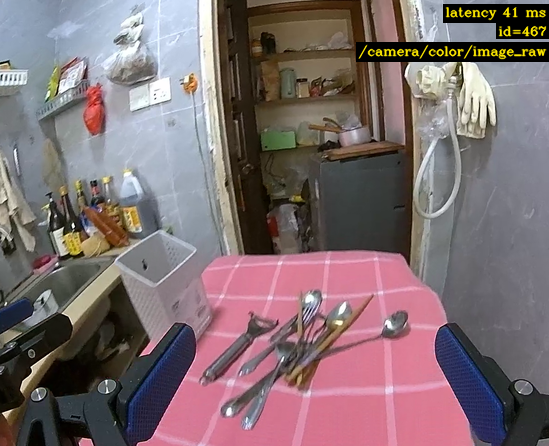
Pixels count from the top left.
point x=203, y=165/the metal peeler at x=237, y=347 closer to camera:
the metal peeler at x=237, y=347
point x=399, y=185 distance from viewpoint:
129 centimeters
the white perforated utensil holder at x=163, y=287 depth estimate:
37 centimeters
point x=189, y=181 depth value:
98 centimeters
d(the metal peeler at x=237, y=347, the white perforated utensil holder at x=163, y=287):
14 centimeters
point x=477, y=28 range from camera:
52 centimeters
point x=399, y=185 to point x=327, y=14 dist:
160 centimeters
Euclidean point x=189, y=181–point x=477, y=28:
107 centimeters
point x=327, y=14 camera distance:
180 centimeters
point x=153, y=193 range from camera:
100 centimeters
